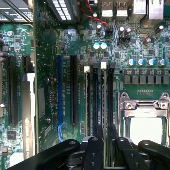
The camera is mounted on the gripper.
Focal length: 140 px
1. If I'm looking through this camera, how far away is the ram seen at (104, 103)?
About 18.2 cm.
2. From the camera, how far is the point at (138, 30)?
About 18.1 cm.
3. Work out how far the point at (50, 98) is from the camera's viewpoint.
About 15.2 cm.
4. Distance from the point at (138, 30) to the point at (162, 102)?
About 10.2 cm.
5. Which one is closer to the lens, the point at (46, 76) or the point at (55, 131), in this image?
The point at (46, 76).
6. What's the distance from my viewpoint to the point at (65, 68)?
About 18.9 cm.
